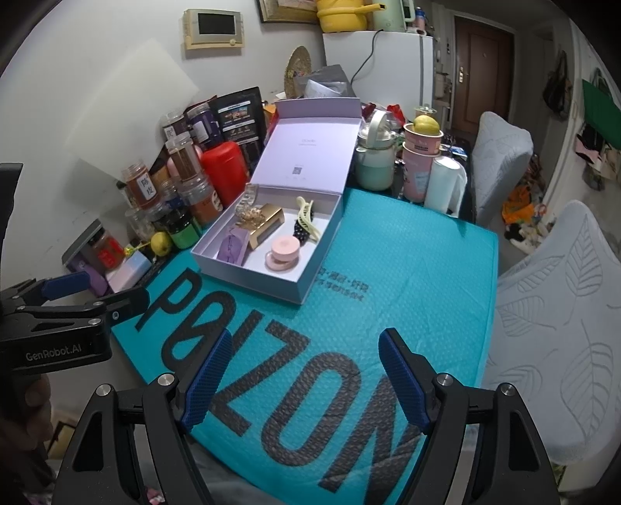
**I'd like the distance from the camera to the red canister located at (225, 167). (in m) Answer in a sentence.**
The camera is separated from the red canister located at (225, 167) by 0.492 m.

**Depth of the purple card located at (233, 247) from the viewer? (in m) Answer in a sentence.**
The purple card located at (233, 247) sits 0.417 m from the camera.

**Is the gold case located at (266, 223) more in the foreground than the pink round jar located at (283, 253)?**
No.

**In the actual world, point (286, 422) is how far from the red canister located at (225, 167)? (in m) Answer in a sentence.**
The Euclidean distance from point (286, 422) to the red canister located at (225, 167) measures 0.509 m.

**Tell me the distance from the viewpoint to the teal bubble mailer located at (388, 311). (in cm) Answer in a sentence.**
From the lens, the teal bubble mailer located at (388, 311) is about 34.3 cm away.

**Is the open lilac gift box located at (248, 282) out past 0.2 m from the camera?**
Yes.

